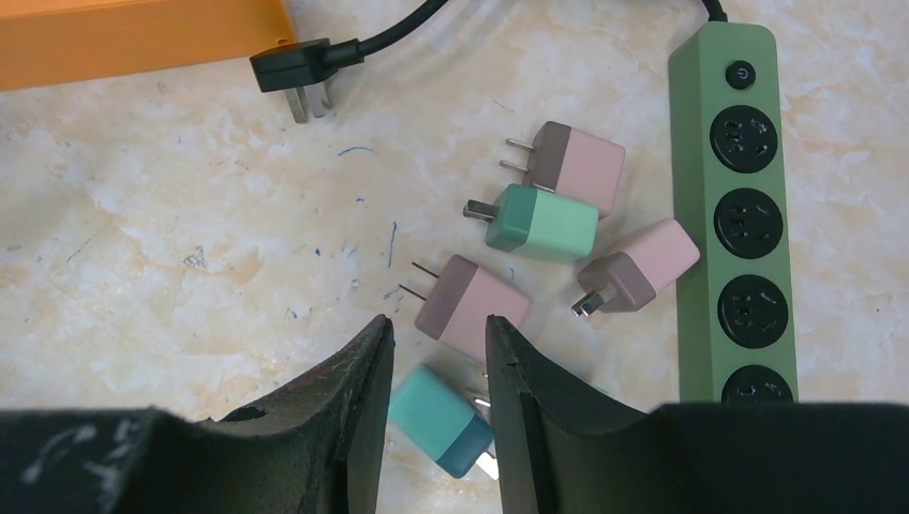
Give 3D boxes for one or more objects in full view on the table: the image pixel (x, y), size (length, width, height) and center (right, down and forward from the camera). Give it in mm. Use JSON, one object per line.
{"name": "pink charger", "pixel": [634, 272], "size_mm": [63, 29, 44], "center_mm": [82, 9, 233]}

